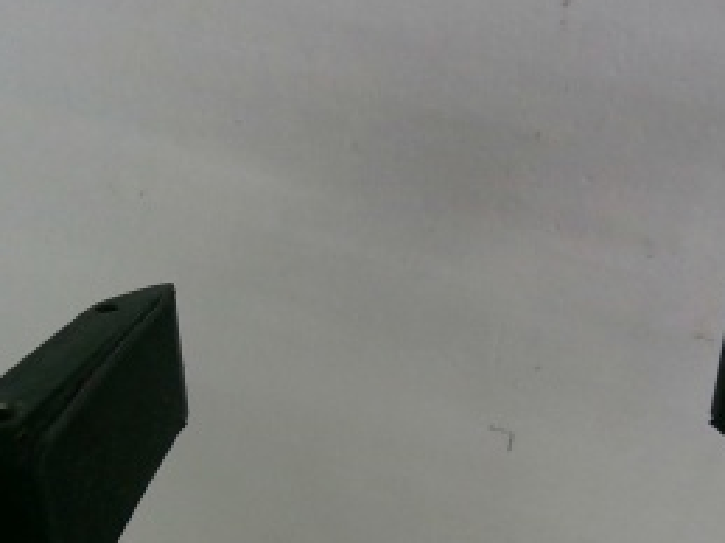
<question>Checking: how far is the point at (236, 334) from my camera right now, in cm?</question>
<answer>It's roughly 16.4 centimetres from the lens.</answer>
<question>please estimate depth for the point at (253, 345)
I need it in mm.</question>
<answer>Around 164 millimetres.</answer>
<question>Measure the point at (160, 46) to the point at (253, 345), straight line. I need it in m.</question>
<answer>0.078 metres</answer>
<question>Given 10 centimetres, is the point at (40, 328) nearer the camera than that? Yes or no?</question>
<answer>no</answer>
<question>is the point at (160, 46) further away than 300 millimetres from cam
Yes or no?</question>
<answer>no</answer>
